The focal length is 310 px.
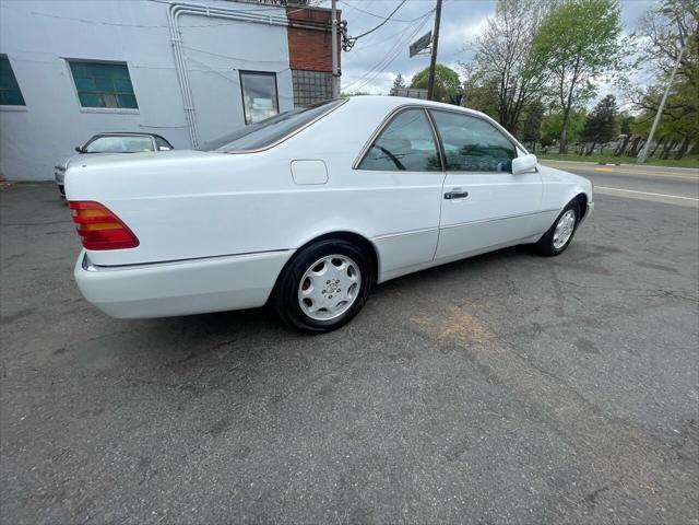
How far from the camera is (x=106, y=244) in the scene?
1420 mm

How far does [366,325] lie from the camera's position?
2318 millimetres

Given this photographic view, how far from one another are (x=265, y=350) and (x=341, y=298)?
619 mm

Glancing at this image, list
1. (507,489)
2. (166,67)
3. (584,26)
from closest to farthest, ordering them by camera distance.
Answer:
(507,489)
(166,67)
(584,26)

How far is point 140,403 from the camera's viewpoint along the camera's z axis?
164cm

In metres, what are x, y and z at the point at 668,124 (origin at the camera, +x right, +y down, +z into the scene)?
(30.53, -13.20, 29.20)

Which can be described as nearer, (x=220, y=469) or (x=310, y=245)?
(x=220, y=469)

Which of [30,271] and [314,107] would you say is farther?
[30,271]

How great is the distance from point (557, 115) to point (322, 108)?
50.7m

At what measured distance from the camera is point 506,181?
2.73 meters

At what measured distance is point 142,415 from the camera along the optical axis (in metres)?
1.56

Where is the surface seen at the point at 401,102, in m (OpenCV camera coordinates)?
(0.37, -1.15, 2.20)

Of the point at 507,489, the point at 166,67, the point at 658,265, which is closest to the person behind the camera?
the point at 507,489

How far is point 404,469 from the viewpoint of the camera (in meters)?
1.32

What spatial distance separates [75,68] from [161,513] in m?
12.6

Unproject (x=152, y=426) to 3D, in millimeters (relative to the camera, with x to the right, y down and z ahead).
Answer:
(-970, 804, 1504)

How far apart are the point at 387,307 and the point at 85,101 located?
11.9 metres

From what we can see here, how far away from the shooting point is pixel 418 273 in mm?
3211

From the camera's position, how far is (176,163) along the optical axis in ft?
4.88

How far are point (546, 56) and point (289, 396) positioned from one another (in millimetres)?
39625

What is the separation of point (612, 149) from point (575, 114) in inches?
1654

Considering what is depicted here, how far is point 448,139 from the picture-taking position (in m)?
2.42

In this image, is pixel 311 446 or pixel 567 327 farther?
pixel 567 327
